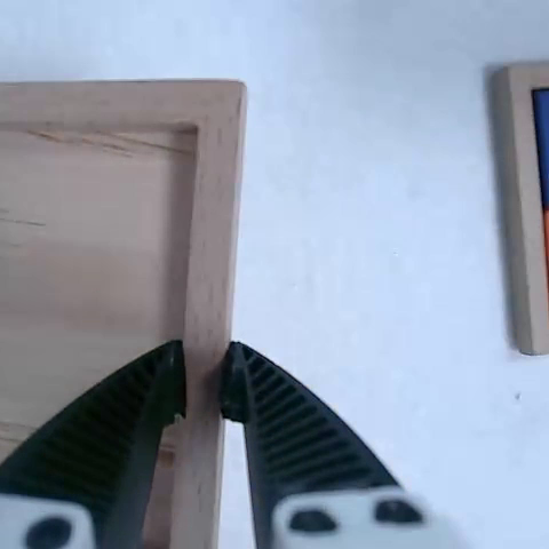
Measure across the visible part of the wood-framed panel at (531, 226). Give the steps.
True span: about 11.7 cm
Edges: (531, 62), (531, 355)
Span in the image = 355 - 62 = 293 px
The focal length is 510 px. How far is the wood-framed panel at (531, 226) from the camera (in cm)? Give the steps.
Distance from the camera = focal length * true span / span in the image = 510 * 11.7 / 293 = 20.4 cm
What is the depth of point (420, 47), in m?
0.204
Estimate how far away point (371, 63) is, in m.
0.202
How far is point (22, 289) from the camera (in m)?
0.153
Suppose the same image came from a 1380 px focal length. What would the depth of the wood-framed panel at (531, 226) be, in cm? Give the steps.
Distance from the camera = focal length * true span / span in the image = 1380 * 11.7 / 293 = 55.1 cm
